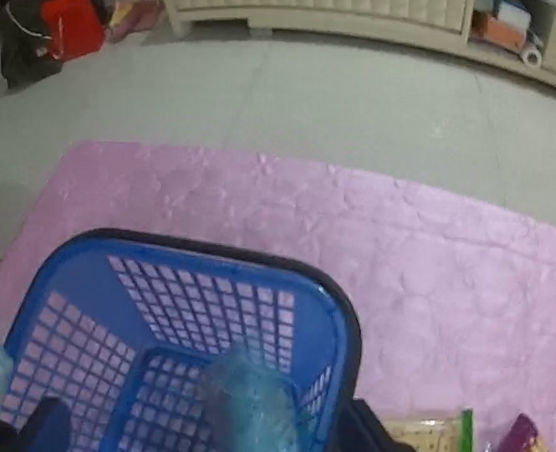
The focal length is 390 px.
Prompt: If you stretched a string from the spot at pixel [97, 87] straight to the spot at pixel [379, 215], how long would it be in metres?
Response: approx. 1.33 m

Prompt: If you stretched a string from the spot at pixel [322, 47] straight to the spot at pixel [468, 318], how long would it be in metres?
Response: approx. 1.24 m

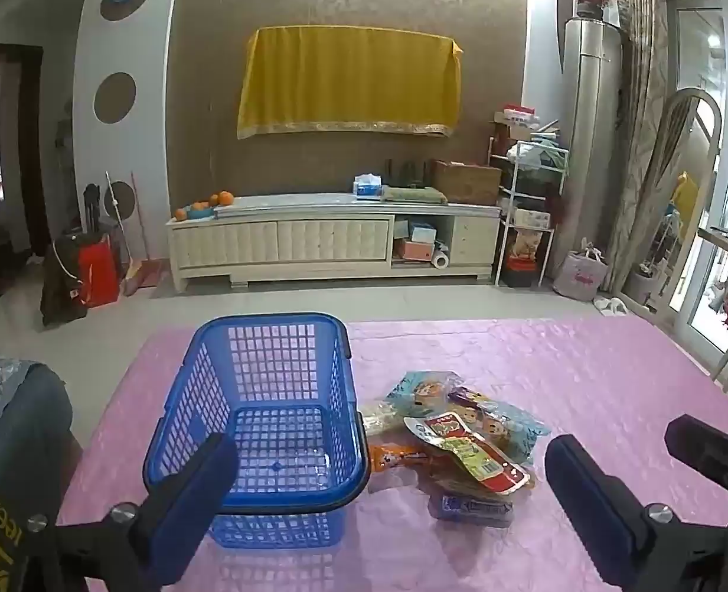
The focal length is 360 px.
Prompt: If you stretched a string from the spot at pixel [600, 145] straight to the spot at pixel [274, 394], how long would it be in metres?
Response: approx. 2.03 m

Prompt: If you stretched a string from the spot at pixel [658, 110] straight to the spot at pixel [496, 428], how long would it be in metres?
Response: approx. 2.13 m

